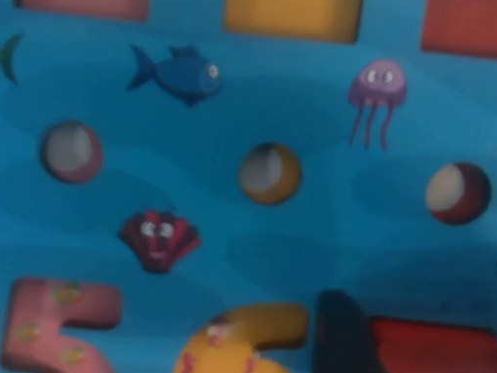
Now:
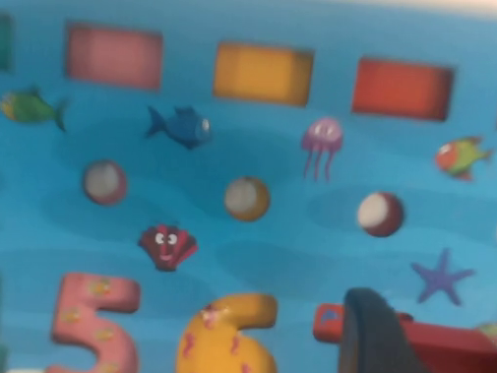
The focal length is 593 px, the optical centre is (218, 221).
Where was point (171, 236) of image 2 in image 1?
[165, 226]
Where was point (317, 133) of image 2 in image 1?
[371, 81]
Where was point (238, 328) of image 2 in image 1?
[255, 347]
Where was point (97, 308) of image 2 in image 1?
[64, 323]
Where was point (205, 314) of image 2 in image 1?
[210, 329]
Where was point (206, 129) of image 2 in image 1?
[214, 77]
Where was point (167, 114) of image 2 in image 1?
[159, 57]
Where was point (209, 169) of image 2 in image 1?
[217, 133]
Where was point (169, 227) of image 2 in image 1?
[162, 214]
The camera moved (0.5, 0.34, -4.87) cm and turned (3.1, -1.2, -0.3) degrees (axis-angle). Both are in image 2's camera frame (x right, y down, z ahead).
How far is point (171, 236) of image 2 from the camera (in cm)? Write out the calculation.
Match in image 1: (165, 226)
Lens distortion: small
Without the rotation = (165, 226) rotated by (-3.1, 1.2, 0.3) degrees = (177, 258)
Disparity in y = 258 - 236 = 22 px
Pixels from centre = 258 - 221 = 37 px
Depth = (focal length * move down - pixels from centre * move ahead) / disparity = (593 * 0.34 - 37 * (-4.87)) / 22 = (201.62 - (-180.19)) / 22 = 381.81 / 22 = 17.4 cm
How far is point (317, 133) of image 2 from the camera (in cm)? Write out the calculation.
Match in image 1: (371, 81)
Lens distortion: small
Without the rotation = (371, 81) rotated by (-3.1, 1.2, 0.3) degrees = (383, 115)
Disparity in x = 383 - 317 = 66 px
Pixels from centre = 383 - 218 = 165 px
Depth = (focal length * move right - pixels from centre * move ahead) / disparity = (593 * 0.5 - 165 * (-4.87)) / 66 = (296.5 - (-803.55)) / 66 = 1100.05 / 66 = 16.7 cm
